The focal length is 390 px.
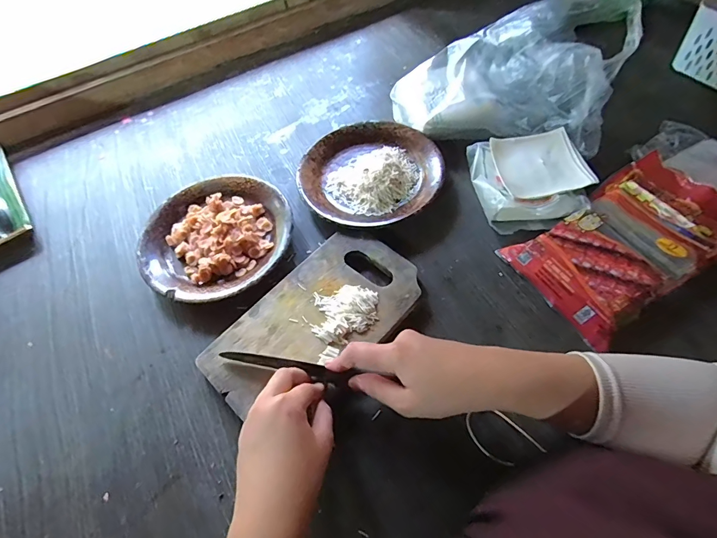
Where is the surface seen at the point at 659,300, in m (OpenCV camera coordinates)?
(0.314, 0.033, 0.409)

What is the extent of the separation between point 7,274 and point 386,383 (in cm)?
51.4

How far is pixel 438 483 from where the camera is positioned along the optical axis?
34.1 cm

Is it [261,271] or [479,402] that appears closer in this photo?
[479,402]

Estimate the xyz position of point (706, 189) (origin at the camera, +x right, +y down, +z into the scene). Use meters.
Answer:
(0.398, -0.091, 0.447)

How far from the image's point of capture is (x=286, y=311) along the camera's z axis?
0.427 meters

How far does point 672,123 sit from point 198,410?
27.92 inches

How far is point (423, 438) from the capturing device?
358 mm

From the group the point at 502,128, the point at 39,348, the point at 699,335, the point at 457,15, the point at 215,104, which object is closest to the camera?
the point at 699,335

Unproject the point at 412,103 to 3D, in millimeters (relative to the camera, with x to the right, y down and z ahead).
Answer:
(78, -236, 559)

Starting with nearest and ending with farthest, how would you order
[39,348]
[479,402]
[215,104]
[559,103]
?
[479,402]
[39,348]
[559,103]
[215,104]

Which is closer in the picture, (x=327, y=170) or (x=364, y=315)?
(x=364, y=315)

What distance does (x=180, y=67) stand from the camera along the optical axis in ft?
2.211

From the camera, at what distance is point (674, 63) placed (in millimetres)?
609

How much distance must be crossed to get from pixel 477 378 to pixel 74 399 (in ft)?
1.338

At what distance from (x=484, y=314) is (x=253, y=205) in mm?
315

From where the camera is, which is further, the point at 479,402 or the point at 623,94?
the point at 623,94

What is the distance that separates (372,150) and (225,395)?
0.365 meters

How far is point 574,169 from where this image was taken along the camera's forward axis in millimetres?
488

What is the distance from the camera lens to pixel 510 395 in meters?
0.296

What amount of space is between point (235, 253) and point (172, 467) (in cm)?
22.9

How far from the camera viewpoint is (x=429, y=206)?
0.487m

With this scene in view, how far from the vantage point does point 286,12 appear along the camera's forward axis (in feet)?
2.326
